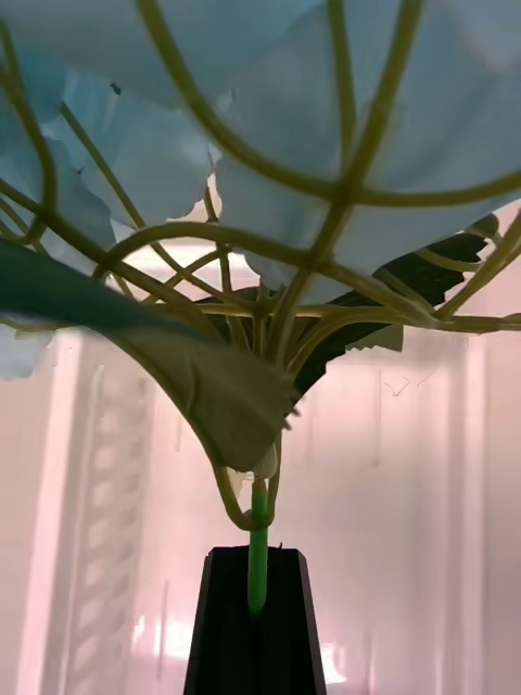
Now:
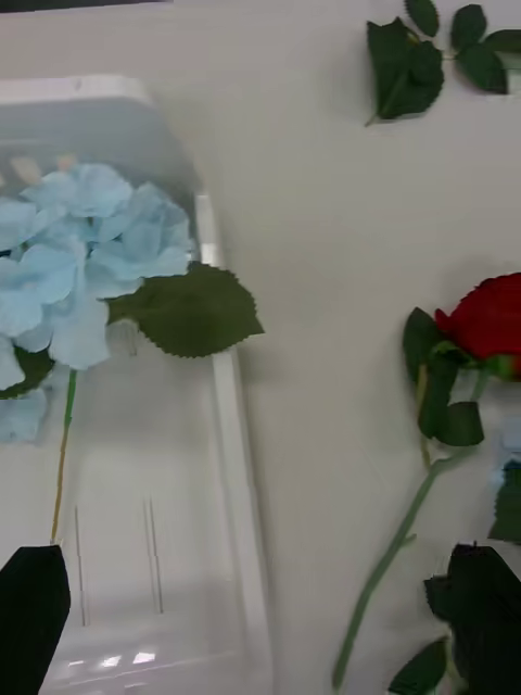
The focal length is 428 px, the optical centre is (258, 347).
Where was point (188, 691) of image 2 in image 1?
out of view
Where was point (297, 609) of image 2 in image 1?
out of view
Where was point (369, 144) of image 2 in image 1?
out of view
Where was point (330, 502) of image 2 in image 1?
out of view
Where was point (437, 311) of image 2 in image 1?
out of view
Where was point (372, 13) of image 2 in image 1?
out of view
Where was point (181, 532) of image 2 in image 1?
[387, 647]
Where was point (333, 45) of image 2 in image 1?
out of view
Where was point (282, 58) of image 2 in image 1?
out of view
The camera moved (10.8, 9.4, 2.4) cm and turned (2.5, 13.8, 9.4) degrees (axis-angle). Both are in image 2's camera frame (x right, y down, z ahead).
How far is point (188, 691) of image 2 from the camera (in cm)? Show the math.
In image 1: out of view, so can't triangulate
Depth ≈ 25.1 cm
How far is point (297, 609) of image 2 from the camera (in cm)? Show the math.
In image 1: out of view, so can't triangulate
Depth ≈ 29.8 cm
